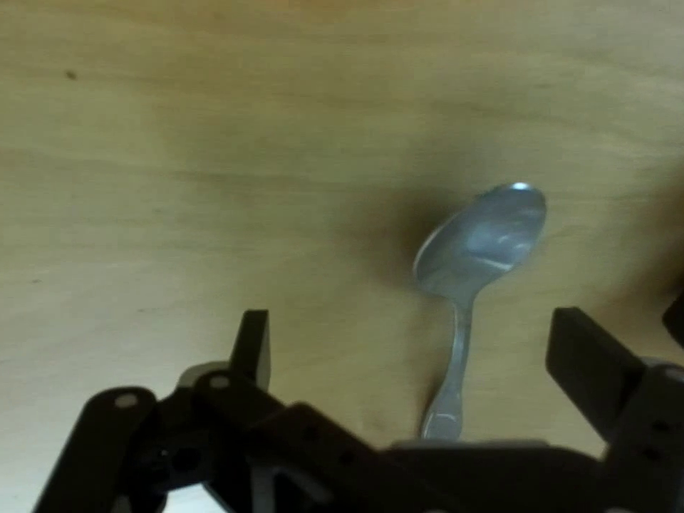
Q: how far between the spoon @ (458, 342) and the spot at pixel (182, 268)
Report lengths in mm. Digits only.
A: 121
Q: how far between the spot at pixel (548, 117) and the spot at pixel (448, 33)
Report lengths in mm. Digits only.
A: 45
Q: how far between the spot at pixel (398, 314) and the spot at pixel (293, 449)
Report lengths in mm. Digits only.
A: 125
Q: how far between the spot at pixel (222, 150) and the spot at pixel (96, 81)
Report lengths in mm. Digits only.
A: 34
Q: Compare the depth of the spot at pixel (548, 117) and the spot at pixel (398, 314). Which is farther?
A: spot at pixel (398, 314)
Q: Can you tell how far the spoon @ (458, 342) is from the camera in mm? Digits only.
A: 225
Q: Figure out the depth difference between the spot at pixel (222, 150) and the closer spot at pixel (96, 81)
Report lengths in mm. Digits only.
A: 20
